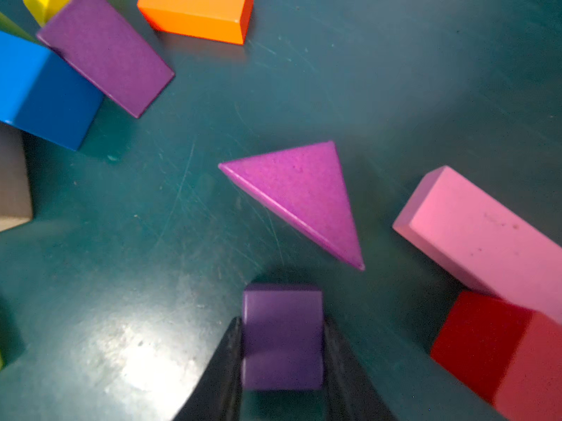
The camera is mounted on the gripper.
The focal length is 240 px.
Of point <551, 123> and the purple wedge near <305, 192>, the more remote from the camera is point <551, 123>.
distance from the pink block near <491, 240> to the small purple cube near <282, 353> is roughly 3.4 inches
The distance from the camera to the red block near <523, 360> is 2.9 inches.
The depth of point <42, 326> is 4.0 inches.
Looking through the camera, the pink block near <491, 240> is about 3.5 inches away.
The distance between the lens and point <113, 168> is 4.3 inches.
Of the small purple cube near <282, 353> and point <406, 32>, the more remote from the camera is point <406, 32>.
